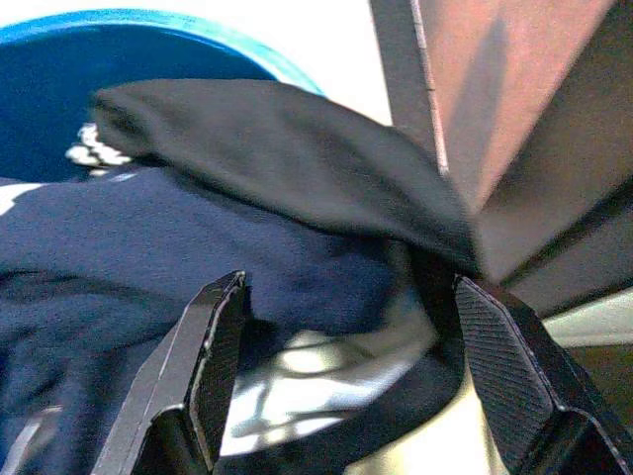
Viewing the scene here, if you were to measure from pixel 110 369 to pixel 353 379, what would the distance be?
9.5 cm

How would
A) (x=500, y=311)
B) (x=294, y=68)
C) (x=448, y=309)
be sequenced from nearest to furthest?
(x=500, y=311) → (x=448, y=309) → (x=294, y=68)

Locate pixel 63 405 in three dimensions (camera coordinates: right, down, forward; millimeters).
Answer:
(-94, 65, 149)

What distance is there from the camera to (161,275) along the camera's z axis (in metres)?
0.125

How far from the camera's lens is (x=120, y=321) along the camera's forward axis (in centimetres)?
14.1

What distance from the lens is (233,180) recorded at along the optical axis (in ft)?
0.418

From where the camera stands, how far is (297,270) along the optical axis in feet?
0.382

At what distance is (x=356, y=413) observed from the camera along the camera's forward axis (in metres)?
0.131

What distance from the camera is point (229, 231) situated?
12.7cm

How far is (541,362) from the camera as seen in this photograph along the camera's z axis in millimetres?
74

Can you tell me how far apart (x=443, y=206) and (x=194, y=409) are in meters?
0.078

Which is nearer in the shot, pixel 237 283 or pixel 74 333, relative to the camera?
pixel 237 283

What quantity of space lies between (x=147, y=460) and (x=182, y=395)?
0.011 metres

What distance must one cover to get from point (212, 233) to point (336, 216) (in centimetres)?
4.2

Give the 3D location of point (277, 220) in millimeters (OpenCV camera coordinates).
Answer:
(-12, -4, 124)

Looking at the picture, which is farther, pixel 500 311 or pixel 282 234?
pixel 282 234

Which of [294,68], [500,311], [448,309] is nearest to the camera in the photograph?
[500,311]

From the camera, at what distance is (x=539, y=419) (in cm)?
7.0

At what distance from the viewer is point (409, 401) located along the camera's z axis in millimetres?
131

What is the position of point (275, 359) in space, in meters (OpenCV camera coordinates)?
(-0.015, 0.049, 0.153)

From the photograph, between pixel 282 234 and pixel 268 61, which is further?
pixel 268 61

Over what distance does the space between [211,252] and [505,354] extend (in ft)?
0.285

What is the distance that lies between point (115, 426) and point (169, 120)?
0.117 metres
